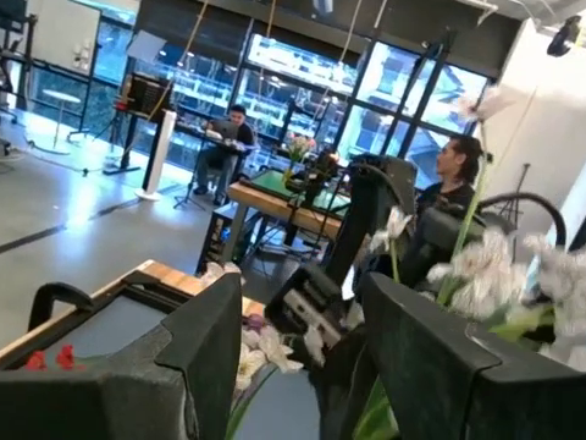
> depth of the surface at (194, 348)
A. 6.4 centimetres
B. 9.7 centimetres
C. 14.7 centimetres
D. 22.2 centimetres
A
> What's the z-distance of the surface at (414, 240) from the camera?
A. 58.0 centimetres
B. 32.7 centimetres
B
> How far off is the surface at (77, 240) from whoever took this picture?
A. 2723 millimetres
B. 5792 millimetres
A
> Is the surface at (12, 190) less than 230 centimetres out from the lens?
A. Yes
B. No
B
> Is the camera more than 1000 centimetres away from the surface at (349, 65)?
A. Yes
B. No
B
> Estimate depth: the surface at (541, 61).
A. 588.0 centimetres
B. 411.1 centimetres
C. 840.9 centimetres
B
